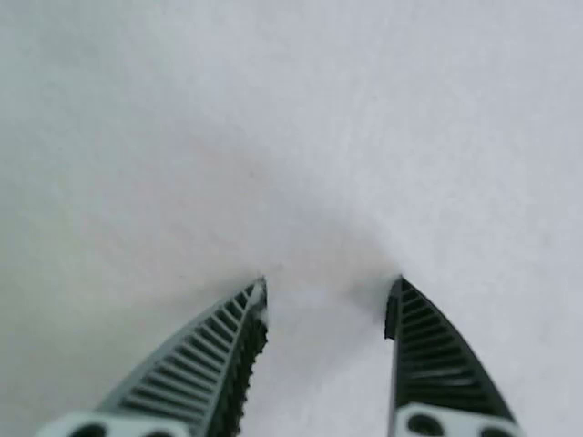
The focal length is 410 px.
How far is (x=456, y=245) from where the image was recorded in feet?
0.445

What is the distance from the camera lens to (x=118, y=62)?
11.9 cm

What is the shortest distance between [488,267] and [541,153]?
39 millimetres

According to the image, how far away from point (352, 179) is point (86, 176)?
8.2 cm

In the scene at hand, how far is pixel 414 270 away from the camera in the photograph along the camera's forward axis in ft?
0.453

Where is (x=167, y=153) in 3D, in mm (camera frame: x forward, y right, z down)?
(127, -35, -18)

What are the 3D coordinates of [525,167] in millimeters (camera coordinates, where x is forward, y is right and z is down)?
(129, 75, -14)

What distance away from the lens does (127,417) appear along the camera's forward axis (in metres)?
0.079

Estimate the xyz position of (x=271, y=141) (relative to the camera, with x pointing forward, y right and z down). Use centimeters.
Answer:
(12.6, -0.3, -2.2)

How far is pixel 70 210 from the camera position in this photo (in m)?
0.132

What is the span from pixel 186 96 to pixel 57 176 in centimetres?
4.8

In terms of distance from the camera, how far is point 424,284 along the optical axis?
0.139 meters

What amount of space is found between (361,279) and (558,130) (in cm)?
7.6

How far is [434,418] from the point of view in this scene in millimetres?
77

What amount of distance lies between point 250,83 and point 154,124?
0.031 meters

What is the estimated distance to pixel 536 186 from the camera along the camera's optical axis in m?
0.130

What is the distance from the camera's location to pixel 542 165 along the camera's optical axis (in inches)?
5.06

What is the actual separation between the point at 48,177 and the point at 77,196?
0.010 metres
